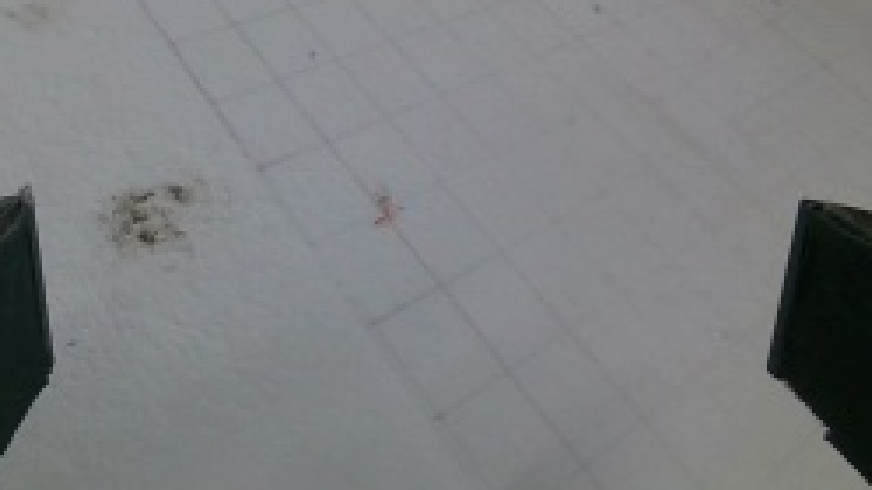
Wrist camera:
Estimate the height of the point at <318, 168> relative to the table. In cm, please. 0.0 centimeters
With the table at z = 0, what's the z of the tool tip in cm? 5.9 centimeters
